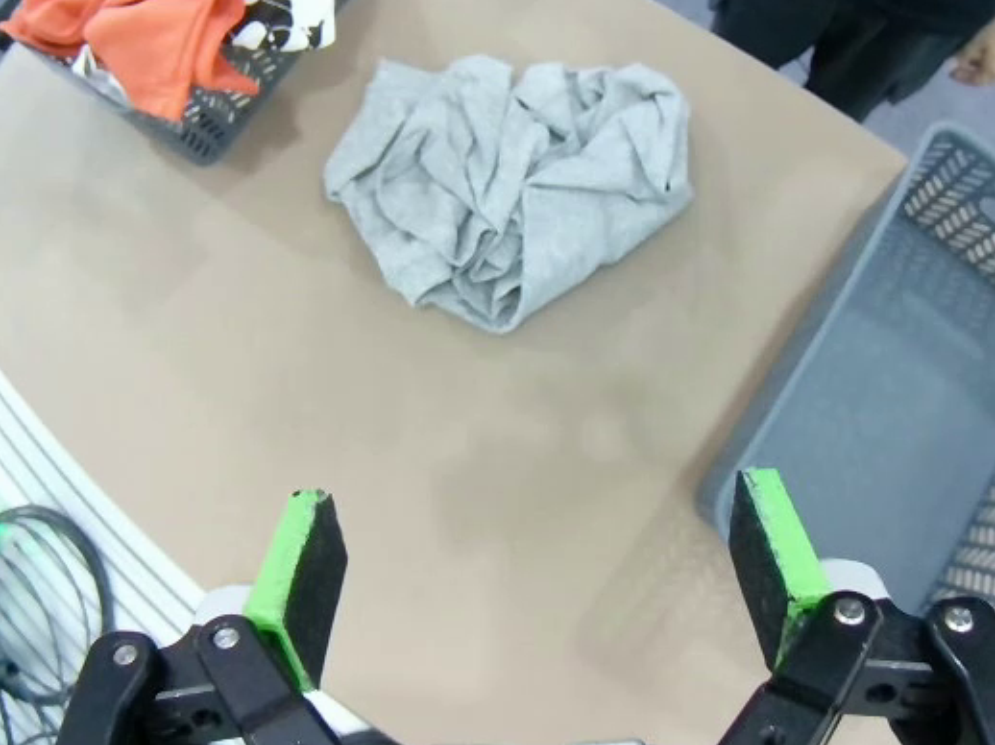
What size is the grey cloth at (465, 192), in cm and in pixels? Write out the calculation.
Real span ≈ 26.4 cm
Edges: (326, 184), (685, 205)
Span in the image = sqrt((685 - 326)^2 + (205 - 184)^2) = 360 px
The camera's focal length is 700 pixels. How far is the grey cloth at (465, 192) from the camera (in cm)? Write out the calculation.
Depth = focal length * real span / span in the image = 700 * 26.4 / 360 = 51.3 cm
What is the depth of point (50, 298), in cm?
49.8
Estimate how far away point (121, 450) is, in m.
0.474
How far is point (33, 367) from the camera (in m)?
0.487
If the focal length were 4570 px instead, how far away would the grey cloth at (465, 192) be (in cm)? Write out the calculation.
Depth = focal length * real span / span in the image = 4570 * 26.4 / 360 = 335.1 cm
